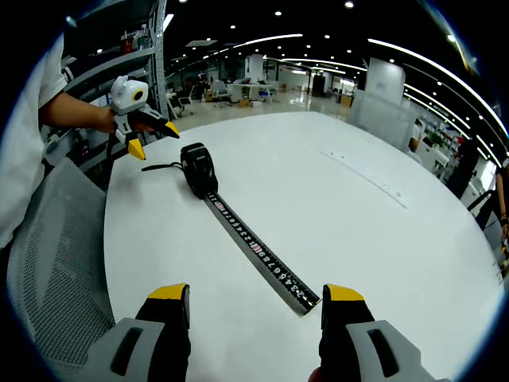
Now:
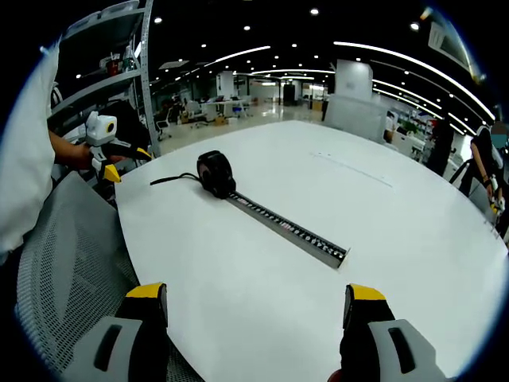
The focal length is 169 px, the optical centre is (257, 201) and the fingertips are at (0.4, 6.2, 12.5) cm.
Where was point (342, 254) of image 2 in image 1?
[312, 302]
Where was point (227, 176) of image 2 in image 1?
[207, 173]
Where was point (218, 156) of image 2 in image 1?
[199, 150]
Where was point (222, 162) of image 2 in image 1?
[201, 158]
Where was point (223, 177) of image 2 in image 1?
[202, 174]
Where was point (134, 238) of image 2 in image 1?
[111, 228]
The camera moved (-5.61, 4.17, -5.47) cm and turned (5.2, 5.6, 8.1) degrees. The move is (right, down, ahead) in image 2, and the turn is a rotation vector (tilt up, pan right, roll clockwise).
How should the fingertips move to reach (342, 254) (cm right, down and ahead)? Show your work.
In image 1: (312, 302)
Lens distortion: too large to triangulate
Estimated depth ≈ 20.6 cm
Right of the camera ≈ 11.9 cm
Down from the camera ≈ 7.4 cm
From the fingertips = (right, down, depth) - fingertips = (11.9, 7.4, 20.6) - (0.4, 6.2, 12.5) = (11.5, 1.2, 8.1) cm
Between the fingers? no
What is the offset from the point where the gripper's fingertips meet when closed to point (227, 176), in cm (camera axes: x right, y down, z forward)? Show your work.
In image 1: (207, 173)
Lens distortion: small
With the camera's turn undone = (207, 173) rotated by (-5.2, -5.6, -8.1) degrees = (187, 196)
Parallax in x = 187 - 227 = -40 px
Pixels from centre = 187 - 257 = -70 px
Depth = (focal length · move right - pixels from centre · move ahead) / parallax = (169 · (-5.61) - (-70) · (-5.47)) / (-40) = (-948.09 - 382.9) / (-40) = -1330.99 / (-40) = 33.3 cm
Right of the camera ≈ -5.8 cm
Down from the camera ≈ -5.1 cm
From the fingertips = (right, down, depth) - fingertips = (-5.8, -5.1, 33.3) - (0.4, 6.2, 12.5) = (-6.2, -11.3, 20.8) cm
Between the fingers? no
